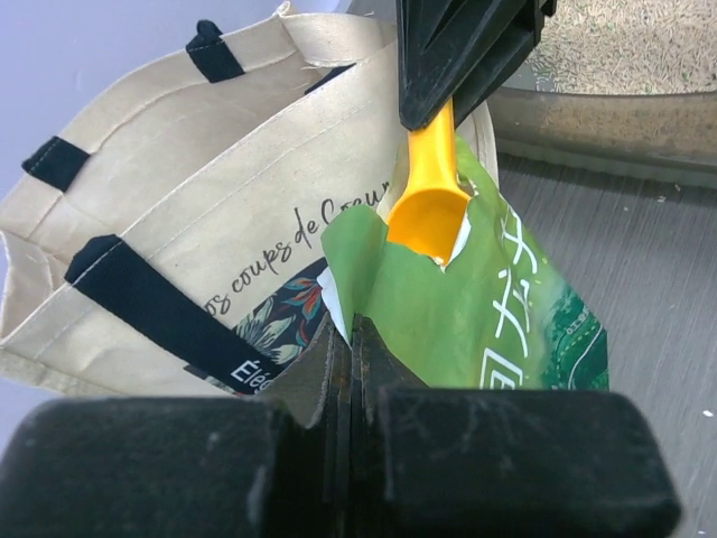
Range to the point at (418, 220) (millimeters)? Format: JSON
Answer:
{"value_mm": 229}
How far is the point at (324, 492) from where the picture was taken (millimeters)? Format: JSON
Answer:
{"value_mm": 60}
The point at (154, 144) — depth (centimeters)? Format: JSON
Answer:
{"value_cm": 38.4}
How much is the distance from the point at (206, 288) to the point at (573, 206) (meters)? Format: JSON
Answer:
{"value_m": 0.327}
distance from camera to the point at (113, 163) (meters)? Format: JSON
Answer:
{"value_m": 0.368}
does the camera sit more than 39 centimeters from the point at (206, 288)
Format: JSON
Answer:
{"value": false}
